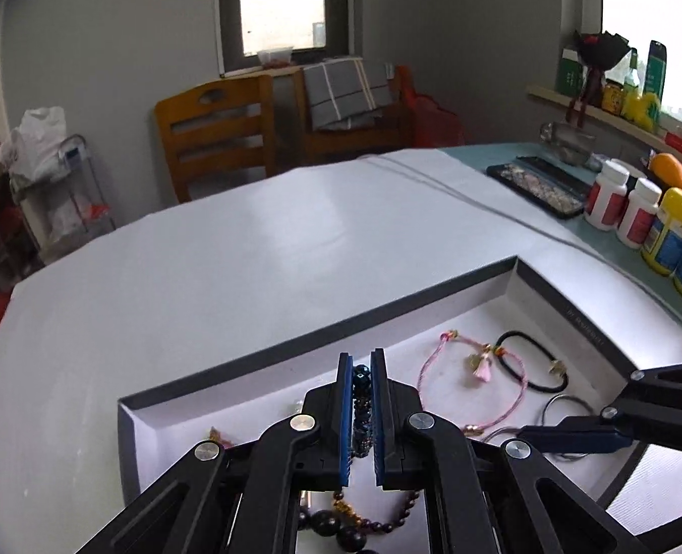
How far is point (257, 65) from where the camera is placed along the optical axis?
94.3cm

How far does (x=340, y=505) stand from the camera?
124 millimetres

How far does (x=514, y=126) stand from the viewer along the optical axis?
2.715 feet

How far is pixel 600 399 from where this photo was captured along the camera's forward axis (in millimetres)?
149

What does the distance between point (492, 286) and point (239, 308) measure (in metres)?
0.20

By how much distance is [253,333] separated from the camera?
225 millimetres

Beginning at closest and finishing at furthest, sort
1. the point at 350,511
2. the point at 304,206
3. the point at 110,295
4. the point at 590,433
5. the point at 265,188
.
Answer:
the point at 590,433
the point at 350,511
the point at 110,295
the point at 304,206
the point at 265,188

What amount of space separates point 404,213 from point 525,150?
17.20 inches

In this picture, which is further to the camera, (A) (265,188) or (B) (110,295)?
(A) (265,188)

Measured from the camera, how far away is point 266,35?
895mm

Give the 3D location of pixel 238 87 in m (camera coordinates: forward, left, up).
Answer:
(0.847, 0.346, 0.623)

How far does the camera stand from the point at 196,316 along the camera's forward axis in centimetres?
24.0

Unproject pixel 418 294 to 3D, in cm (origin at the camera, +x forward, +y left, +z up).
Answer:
(18.9, -4.8, -1.1)

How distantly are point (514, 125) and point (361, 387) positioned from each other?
1058 millimetres

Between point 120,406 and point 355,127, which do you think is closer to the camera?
point 120,406

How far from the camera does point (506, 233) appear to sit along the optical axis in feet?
1.01

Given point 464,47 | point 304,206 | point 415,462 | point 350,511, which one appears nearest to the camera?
point 415,462

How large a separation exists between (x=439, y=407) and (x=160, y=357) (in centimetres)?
20.6

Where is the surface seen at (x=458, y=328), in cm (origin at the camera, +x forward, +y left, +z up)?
(21.2, -8.5, -3.8)

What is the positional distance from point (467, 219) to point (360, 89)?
2.684 ft

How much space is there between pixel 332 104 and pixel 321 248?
2.701 feet

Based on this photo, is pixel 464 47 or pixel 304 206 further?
pixel 464 47

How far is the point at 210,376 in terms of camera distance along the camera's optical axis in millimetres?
155
